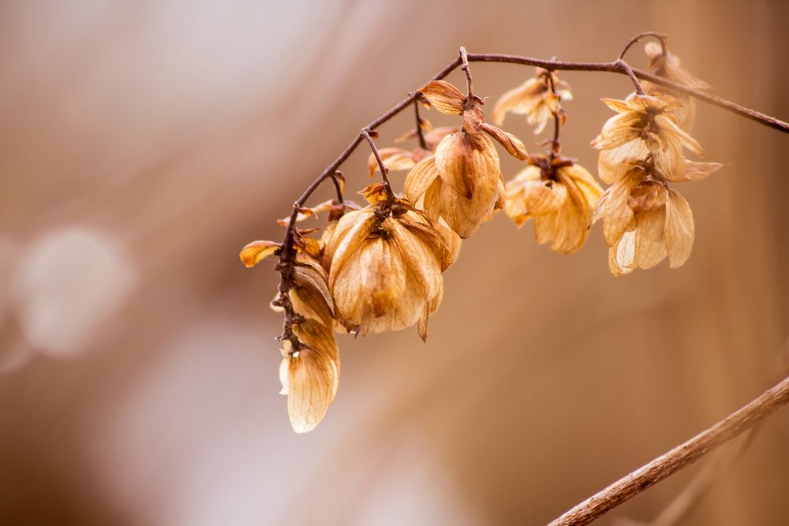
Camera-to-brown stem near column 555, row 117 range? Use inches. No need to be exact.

7 inches

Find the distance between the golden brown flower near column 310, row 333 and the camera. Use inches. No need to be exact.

6 inches

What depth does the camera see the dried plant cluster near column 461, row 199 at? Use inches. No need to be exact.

5 inches

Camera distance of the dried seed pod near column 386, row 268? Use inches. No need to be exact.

5 inches

